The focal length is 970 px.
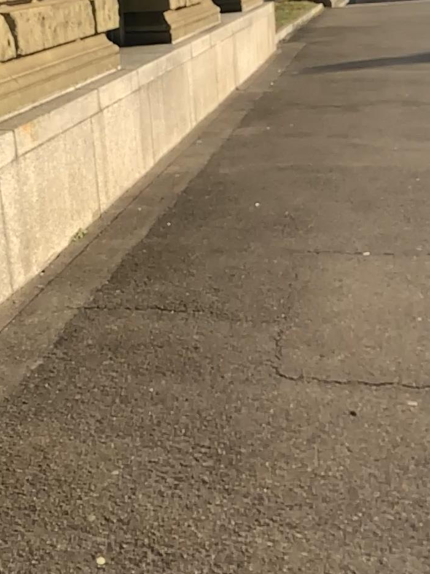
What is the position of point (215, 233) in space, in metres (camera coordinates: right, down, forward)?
(0.00, -0.28, 4.97)

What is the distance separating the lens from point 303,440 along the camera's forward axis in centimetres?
304

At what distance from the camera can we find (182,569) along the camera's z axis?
8.10 feet

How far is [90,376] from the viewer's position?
352cm

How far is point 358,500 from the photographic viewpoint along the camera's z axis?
273 centimetres

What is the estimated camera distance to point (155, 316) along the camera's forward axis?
13.2 feet

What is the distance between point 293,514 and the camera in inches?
105

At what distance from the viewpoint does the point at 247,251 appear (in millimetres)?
4699

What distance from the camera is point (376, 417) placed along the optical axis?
10.4ft

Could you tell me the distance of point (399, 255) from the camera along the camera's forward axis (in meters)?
4.57
